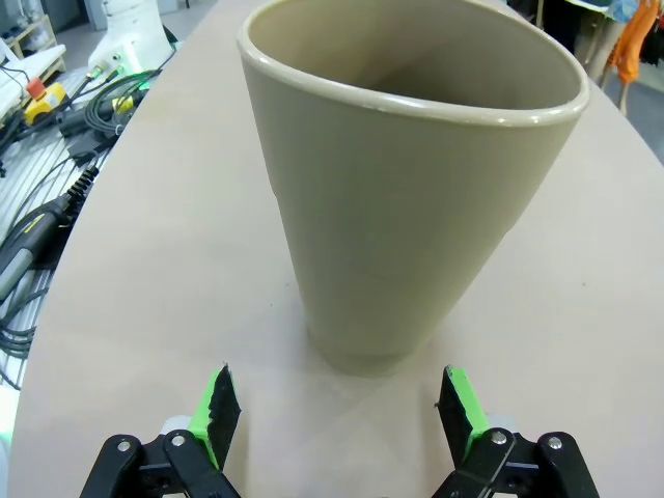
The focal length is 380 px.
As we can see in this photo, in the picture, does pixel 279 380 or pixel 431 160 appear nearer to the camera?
pixel 431 160

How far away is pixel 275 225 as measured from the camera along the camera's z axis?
24.5cm

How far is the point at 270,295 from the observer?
0.215 metres

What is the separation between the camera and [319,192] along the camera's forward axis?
0.085 metres

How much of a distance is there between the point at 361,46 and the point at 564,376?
0.200m

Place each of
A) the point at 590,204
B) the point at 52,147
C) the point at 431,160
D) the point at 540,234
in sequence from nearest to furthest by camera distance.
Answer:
the point at 431,160 < the point at 540,234 < the point at 590,204 < the point at 52,147

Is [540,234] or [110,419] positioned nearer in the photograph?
[110,419]

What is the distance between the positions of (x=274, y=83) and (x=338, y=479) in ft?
0.541

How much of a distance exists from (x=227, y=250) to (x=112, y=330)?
8.9 centimetres

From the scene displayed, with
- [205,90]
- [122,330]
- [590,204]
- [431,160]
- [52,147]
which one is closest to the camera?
[431,160]

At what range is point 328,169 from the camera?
3.02 inches

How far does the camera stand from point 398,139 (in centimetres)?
6.3

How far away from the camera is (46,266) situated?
386 millimetres

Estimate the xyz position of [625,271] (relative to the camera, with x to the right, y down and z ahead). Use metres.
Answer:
(0.221, 0.006, 0.226)

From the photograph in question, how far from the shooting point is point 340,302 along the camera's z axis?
0.128 meters

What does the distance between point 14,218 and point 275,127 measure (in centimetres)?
61.8

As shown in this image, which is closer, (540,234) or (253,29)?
(253,29)

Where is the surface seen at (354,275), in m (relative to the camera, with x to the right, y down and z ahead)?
(0.006, 0.004, 0.109)

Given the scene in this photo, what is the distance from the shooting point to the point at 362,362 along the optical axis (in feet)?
0.630

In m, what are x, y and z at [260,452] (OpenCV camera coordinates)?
(-0.035, 0.092, 0.164)

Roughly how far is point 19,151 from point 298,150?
0.803m

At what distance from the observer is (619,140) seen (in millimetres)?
327

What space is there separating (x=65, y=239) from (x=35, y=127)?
34.8 centimetres
